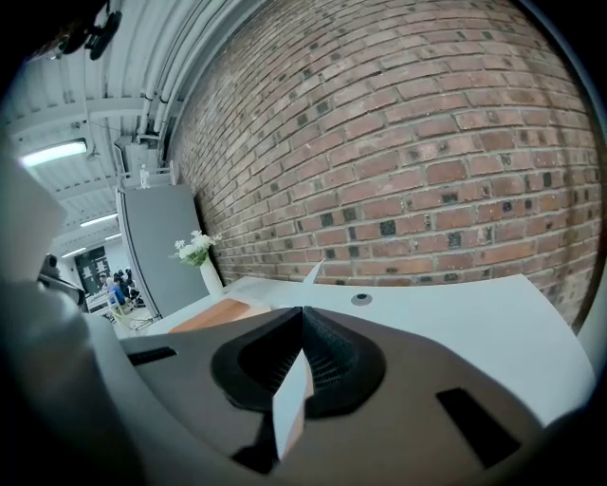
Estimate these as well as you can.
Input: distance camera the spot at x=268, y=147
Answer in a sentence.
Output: The range from the camera to the spot at x=268, y=147 is 513 millimetres.
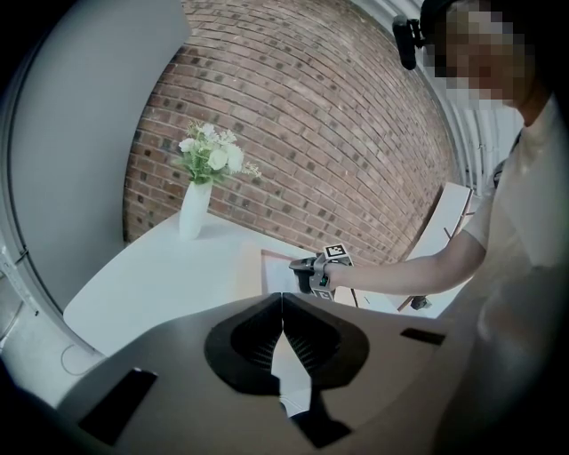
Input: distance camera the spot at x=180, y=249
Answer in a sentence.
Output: The range from the camera to the spot at x=180, y=249 is 326 millimetres.
